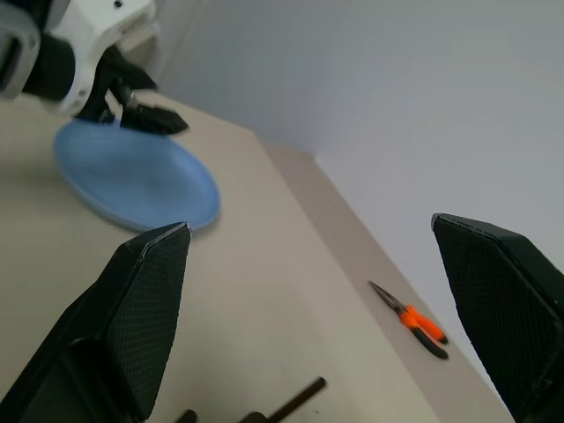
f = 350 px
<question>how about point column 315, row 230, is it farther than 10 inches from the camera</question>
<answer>yes</answer>
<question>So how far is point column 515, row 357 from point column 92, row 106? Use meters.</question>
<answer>about 0.322 meters</answer>
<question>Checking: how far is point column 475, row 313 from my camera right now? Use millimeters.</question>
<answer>about 81 millimeters</answer>
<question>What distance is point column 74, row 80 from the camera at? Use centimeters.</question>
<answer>about 24.9 centimeters</answer>
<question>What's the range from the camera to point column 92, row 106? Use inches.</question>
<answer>about 11.4 inches</answer>
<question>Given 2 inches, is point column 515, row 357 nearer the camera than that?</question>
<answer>no</answer>
